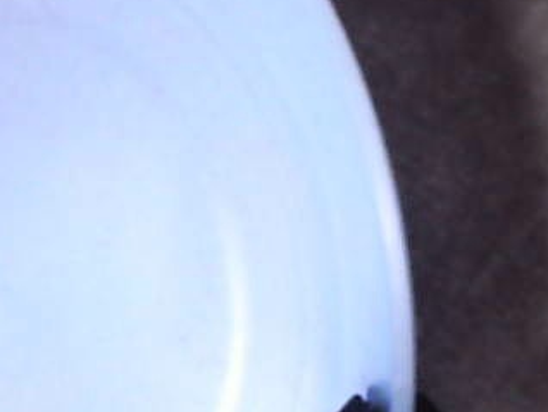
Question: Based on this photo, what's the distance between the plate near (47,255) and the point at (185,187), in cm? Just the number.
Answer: 3.8

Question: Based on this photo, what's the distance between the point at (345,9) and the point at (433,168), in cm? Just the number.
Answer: 3.1

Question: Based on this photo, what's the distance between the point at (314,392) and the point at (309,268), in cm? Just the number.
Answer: 2.2

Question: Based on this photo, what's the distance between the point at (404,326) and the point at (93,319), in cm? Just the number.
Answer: 8.0

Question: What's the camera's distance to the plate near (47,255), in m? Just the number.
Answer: 0.170

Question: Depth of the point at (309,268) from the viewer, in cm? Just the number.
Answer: 13.7

